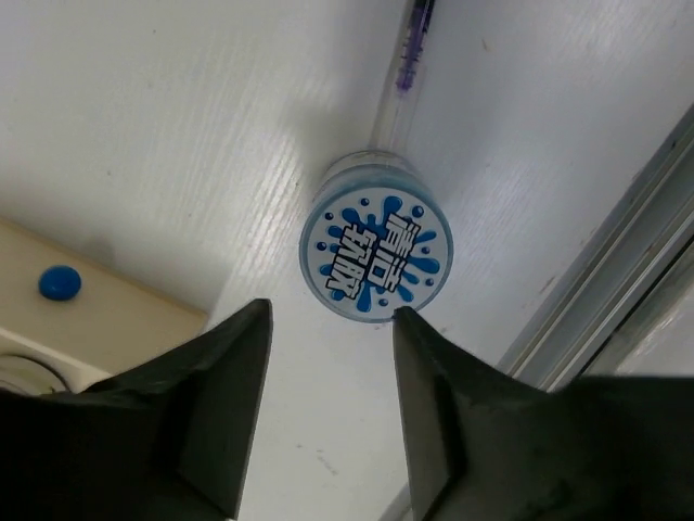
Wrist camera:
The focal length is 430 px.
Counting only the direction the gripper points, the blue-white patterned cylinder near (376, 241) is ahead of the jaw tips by 3.5cm.
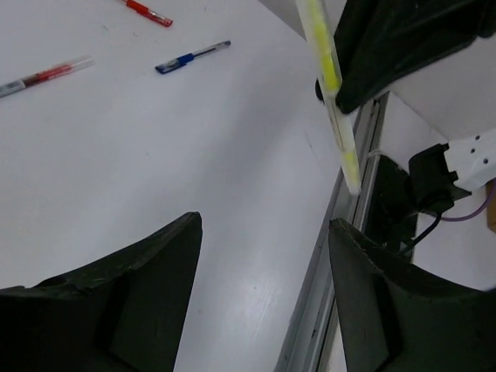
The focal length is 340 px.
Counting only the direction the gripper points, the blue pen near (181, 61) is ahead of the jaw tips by 36.3cm.
